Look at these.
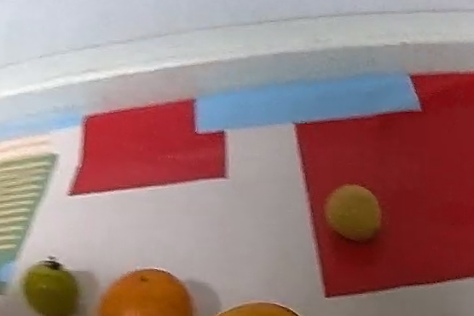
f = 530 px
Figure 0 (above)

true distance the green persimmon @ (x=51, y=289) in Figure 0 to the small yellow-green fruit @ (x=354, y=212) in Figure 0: 15.6 cm
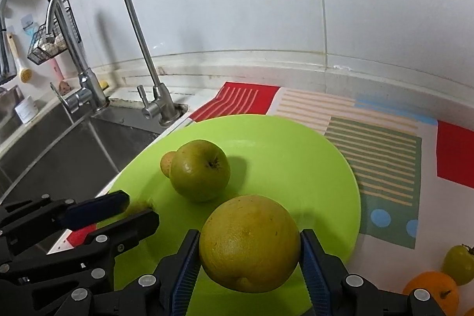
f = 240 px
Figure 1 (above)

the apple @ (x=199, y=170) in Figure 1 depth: 17.6 cm
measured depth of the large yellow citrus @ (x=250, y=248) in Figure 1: 9.3 cm
